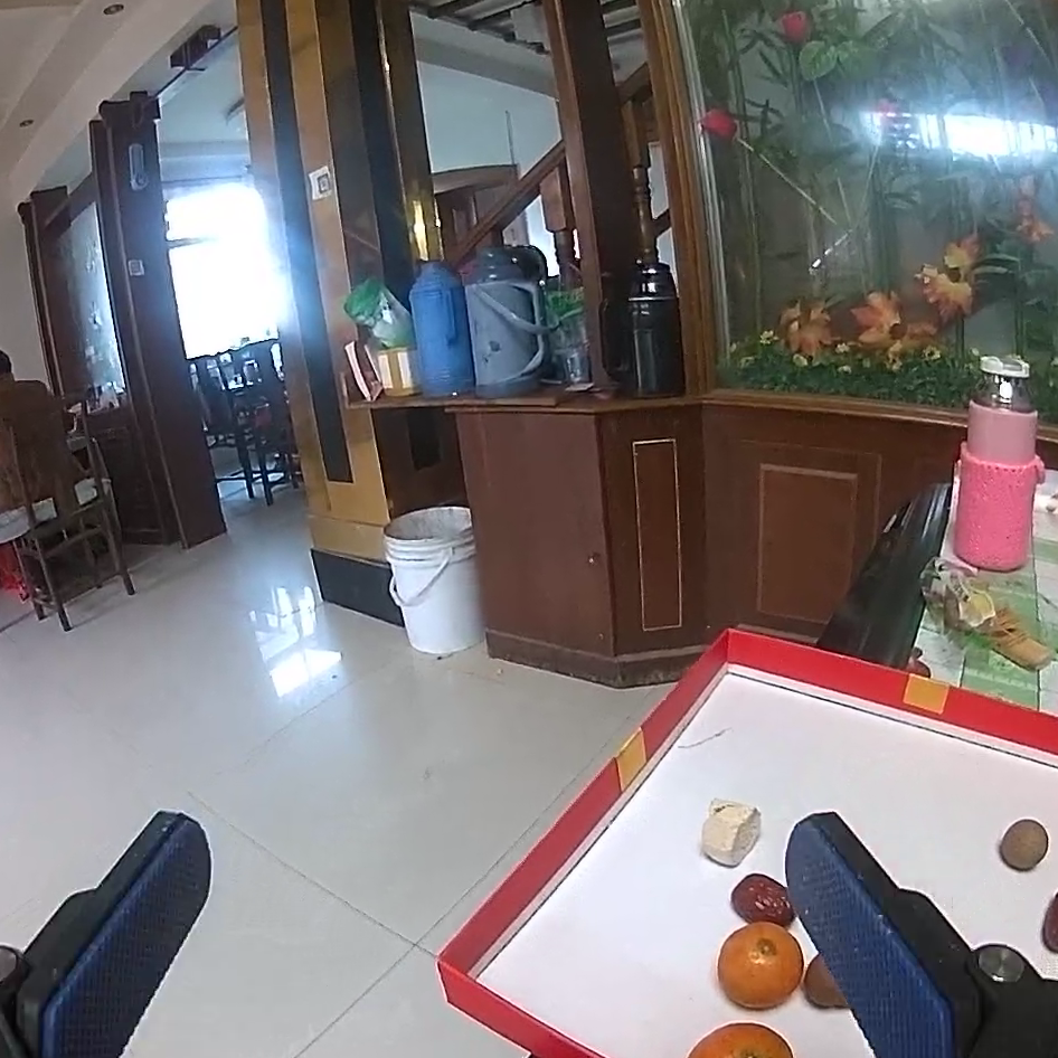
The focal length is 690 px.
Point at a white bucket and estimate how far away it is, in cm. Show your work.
Pixel: (437, 581)
Edges: (426, 507), (438, 657)
Size in the image = √((438 - 426)² + (657 - 507)²) = 150 px
True size ≈ 45.3 cm
Depth = focal length · true size / size in the image = 690 · 45.3 / 150 = 208.4 cm
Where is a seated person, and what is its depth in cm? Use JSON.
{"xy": [2, 463], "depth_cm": 233.5}
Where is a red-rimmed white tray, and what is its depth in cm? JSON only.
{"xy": [908, 692], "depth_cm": 32.9}
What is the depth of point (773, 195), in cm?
122.0
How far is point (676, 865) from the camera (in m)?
0.27
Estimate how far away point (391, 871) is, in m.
1.28
